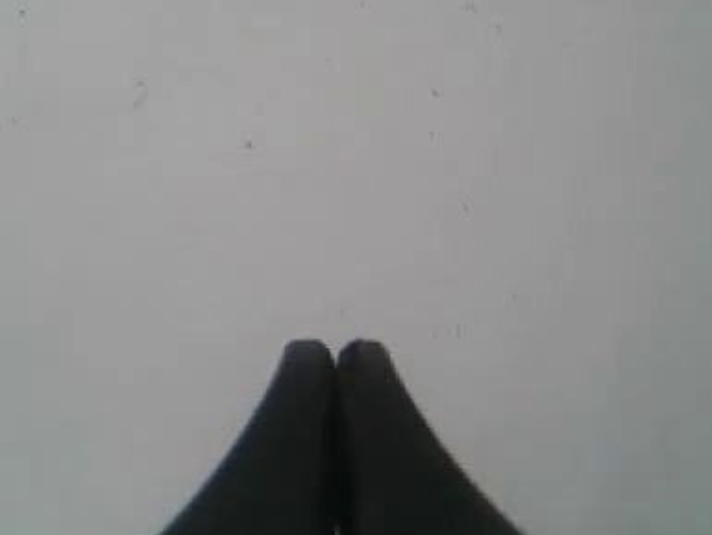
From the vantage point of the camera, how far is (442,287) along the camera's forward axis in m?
0.33

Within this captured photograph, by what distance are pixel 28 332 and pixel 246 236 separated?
0.08 m

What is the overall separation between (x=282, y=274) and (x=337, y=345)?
0.116 feet

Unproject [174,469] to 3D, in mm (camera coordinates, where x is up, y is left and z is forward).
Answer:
(-63, 57, 295)

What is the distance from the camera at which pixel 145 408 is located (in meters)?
0.31

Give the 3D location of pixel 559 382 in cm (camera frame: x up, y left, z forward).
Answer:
(-3.7, -6.6, 30.7)

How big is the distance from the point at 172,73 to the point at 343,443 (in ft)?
1.08

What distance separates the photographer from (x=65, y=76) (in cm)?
39.6

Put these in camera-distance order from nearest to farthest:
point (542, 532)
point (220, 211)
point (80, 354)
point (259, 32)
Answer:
point (542, 532), point (80, 354), point (220, 211), point (259, 32)

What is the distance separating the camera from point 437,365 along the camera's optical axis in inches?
12.26

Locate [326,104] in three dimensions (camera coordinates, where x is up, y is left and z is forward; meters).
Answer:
(0.069, 0.012, 0.381)

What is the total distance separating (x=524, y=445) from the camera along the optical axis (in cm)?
29.6

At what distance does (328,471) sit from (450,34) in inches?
13.32

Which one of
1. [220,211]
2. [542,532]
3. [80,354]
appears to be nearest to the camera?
[542,532]

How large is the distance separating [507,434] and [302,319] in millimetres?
79

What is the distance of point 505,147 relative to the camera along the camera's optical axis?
0.36 m

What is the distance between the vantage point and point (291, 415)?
3.81 inches

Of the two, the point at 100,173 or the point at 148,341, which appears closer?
the point at 148,341

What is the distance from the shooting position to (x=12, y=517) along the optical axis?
0.945 feet

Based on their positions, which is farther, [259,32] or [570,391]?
[259,32]

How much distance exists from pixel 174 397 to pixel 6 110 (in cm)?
16.2

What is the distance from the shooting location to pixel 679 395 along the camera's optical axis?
0.30 m

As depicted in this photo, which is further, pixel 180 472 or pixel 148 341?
pixel 148 341
